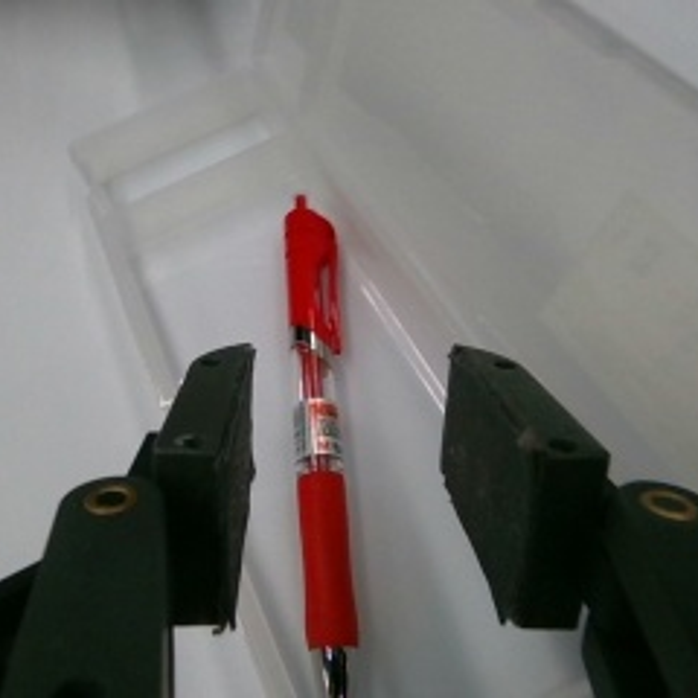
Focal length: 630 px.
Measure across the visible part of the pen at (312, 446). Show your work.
Actual span ~ 1.1 cm
Edge pixels: (295, 447), (341, 445)
Apparent span = sqrt((341 - 295)**2 + (447 - 445)**2) = 46 px
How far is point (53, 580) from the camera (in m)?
0.057
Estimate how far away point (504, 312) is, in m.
0.176
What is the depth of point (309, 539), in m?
0.144
